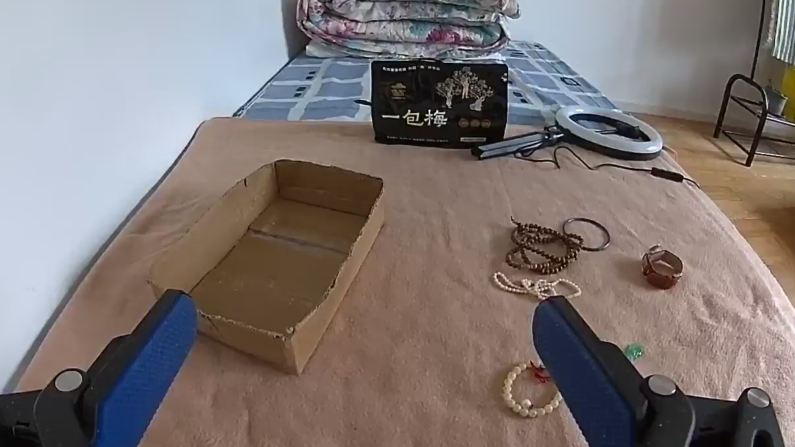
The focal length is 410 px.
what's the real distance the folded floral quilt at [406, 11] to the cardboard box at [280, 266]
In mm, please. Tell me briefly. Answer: Around 1075mm, point to point.
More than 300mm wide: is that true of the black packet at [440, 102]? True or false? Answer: false
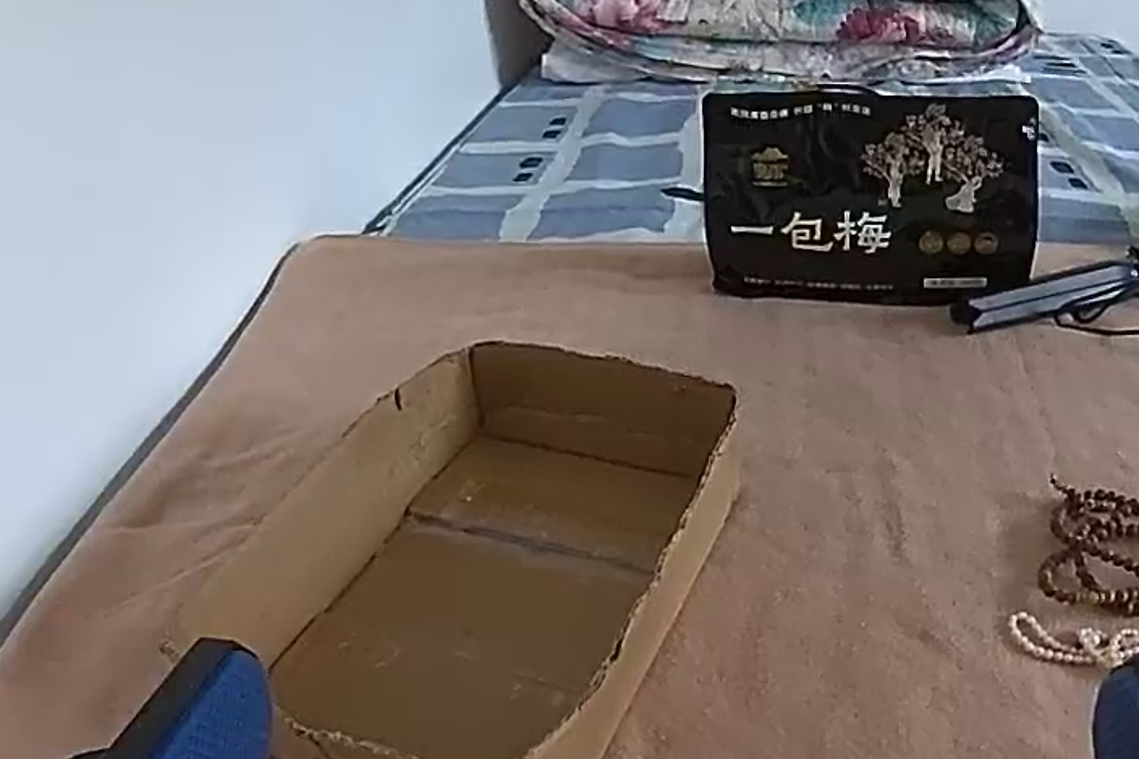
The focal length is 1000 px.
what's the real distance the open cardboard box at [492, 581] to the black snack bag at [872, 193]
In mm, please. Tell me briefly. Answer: Around 384mm, point to point.
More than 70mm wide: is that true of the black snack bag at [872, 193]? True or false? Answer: true
